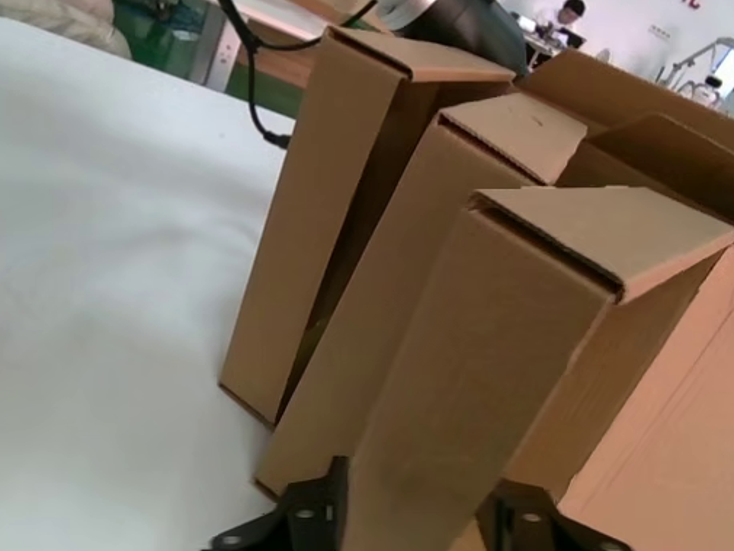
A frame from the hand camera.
Please compute the straight-line distance between the spot at pixel <167, 98> and the spot at pixel <42, 393>. [inches]
=> 17.4 inches
Quick sanity check: the spot at pixel <182, 122> more than 40 inches out from the camera? Yes or no?
=> no
How far is the spot at pixel <483, 37> to the spot at pixel <51, 154>, in inches?
=> 14.4 inches
What's the 3D distance the spot at pixel <95, 416> to the spot at pixel <278, 324>, in inches?
=> 4.3 inches
Given 30 inches, is the spot at pixel <51, 154> nearer the camera than that? Yes or no?
=> yes
